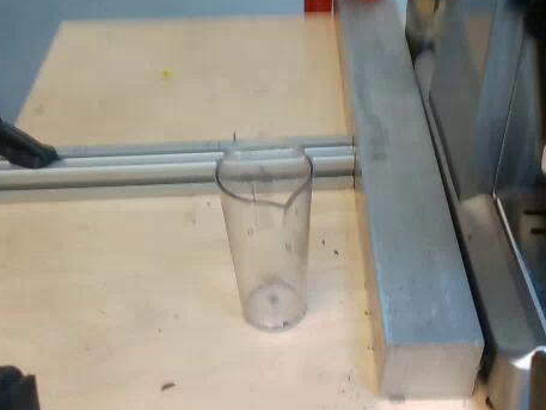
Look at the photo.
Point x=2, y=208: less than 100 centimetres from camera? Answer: yes
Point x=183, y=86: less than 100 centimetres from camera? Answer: yes
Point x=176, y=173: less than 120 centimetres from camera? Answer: yes
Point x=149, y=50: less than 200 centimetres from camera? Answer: yes
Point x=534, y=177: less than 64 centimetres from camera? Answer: yes
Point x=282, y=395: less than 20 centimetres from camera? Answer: no
